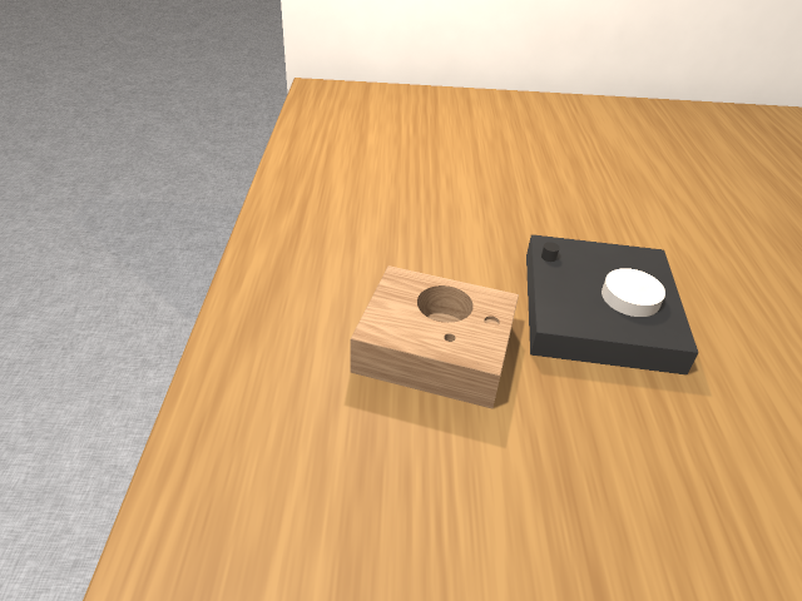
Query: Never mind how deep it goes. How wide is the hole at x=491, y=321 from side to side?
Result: 1 centimetre
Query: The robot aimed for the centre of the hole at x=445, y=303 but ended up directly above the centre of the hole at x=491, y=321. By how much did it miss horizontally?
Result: 4 centimetres
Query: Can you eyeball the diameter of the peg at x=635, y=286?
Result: 5 centimetres
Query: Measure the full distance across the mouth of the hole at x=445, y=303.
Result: 4 centimetres
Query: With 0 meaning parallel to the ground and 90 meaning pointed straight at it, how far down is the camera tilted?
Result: 41°
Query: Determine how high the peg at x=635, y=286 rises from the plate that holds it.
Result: 1 centimetre
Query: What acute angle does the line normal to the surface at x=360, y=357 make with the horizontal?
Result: 0°
